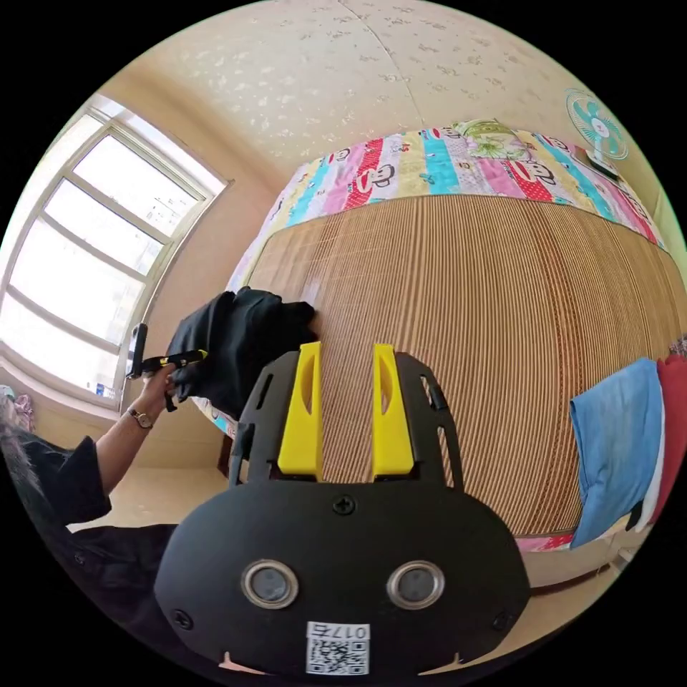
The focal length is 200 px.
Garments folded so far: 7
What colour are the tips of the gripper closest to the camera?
The gripper tips are yellow.
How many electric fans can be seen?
There is one electric fan.
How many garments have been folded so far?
So far, 7 garments have been folded.
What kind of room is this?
A bedroom.
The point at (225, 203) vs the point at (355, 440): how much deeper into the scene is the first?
about 25.5 inches
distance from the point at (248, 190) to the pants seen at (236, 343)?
about 55.5 inches
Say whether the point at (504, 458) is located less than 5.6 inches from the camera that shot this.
no
